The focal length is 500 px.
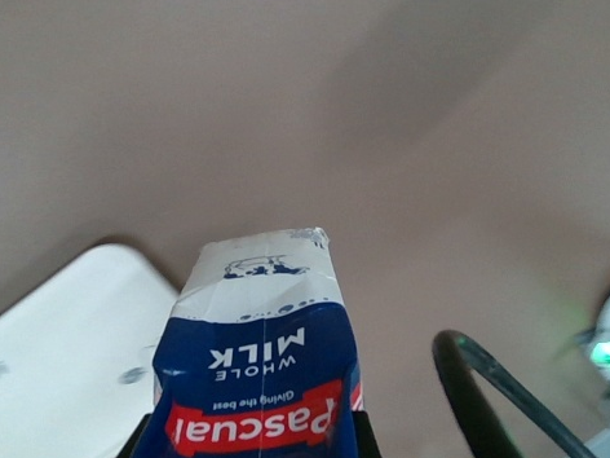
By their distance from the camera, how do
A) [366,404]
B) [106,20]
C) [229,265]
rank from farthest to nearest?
1. [366,404]
2. [106,20]
3. [229,265]

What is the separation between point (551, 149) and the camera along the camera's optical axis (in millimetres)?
524

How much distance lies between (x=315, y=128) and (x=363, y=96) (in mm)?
52

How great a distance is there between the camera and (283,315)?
0.585ft

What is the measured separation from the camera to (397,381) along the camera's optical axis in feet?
2.005

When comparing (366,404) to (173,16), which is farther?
(366,404)

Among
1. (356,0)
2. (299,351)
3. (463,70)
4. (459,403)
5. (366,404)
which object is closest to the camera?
(459,403)

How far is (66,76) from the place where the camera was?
40.4cm

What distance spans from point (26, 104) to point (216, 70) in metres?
0.158

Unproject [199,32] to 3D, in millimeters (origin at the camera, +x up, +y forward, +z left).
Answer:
(160, 413, 87)

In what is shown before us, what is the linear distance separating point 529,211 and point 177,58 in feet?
1.286

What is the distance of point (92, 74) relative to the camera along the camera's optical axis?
40.8 centimetres

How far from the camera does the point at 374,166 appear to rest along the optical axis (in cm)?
49.1

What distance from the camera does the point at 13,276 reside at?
0.459 metres

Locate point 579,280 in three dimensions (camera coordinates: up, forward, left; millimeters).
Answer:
(-61, 604, -328)

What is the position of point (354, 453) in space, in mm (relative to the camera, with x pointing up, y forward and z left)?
(-56, 122, -12)

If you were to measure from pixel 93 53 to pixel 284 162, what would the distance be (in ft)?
0.606

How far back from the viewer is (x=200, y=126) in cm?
44.2

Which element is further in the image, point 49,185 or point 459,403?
point 49,185

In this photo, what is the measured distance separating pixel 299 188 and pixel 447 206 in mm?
160

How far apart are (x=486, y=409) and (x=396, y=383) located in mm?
529

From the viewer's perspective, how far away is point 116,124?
42.7 cm

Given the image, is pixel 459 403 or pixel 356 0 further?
pixel 356 0
